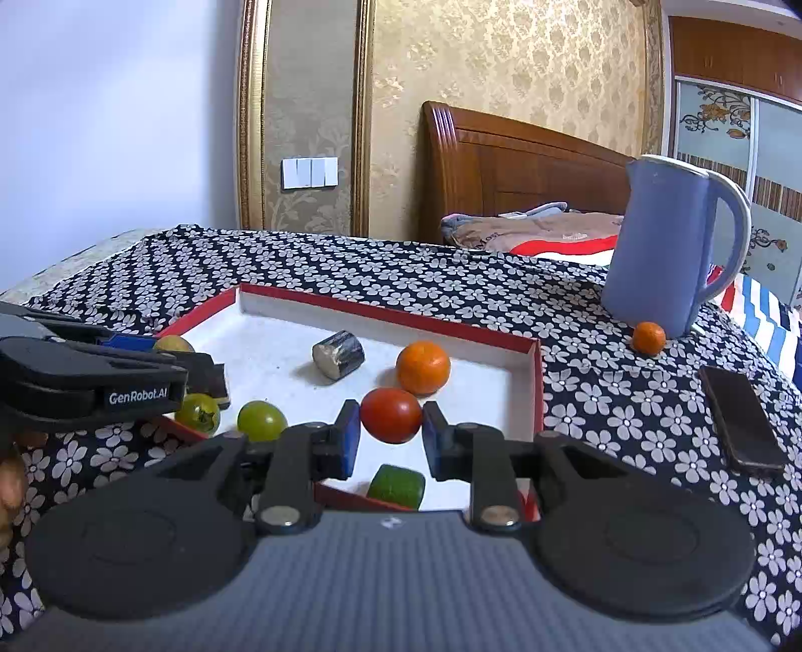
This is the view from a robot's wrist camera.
Raising the minimum range of a depth filter until one of the tall blue jug or the red tomato near (391, 415) is dropped, which goes first?
=> the red tomato
Which way should the tall blue jug be pushed to move it toward the middle of the photo, left or right?
=> left
Does `assert z(the tall blue jug) >= z(the red tomato near (391, 415))` pass, with z the distance along the camera's optical axis?
=> yes
If a flashlight at the big orange near (421, 365) were aimed straight at the tall blue jug, which way across the photo would its beam point, left or right?
=> right
